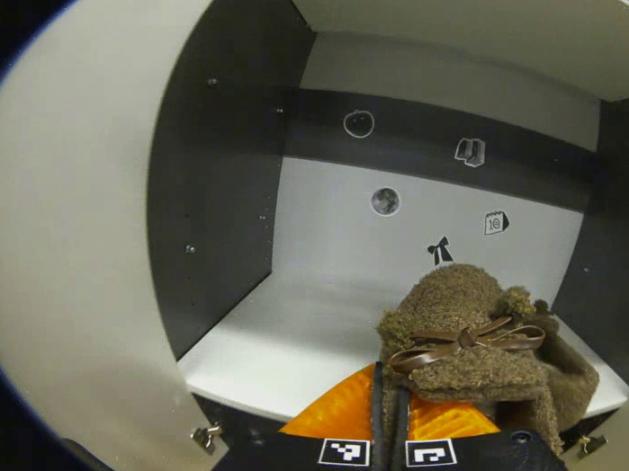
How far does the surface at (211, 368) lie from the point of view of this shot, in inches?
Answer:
9.3 inches.
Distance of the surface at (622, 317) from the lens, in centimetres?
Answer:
17.9 centimetres.
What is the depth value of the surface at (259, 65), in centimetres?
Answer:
25.0 centimetres.
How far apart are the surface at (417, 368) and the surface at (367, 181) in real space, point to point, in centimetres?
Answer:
32.6 centimetres.
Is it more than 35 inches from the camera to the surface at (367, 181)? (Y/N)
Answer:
N.
